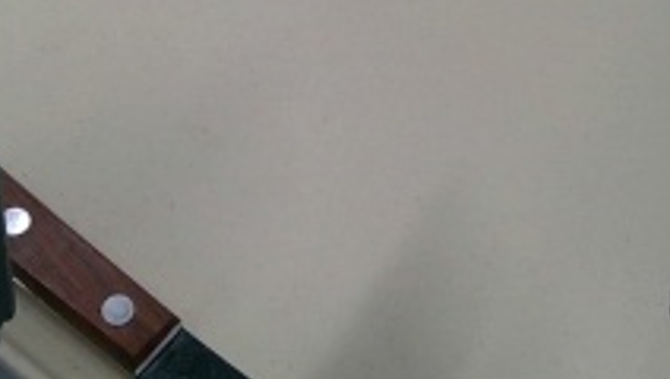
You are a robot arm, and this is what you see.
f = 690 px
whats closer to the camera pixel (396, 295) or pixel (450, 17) pixel (396, 295)
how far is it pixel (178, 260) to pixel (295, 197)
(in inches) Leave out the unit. 1.2
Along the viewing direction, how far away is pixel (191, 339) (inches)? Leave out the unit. 5.2
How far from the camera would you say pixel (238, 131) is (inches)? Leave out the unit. 6.6
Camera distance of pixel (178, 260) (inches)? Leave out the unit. 5.8
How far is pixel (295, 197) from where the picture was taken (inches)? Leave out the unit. 6.4
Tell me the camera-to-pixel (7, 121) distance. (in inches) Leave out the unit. 6.0
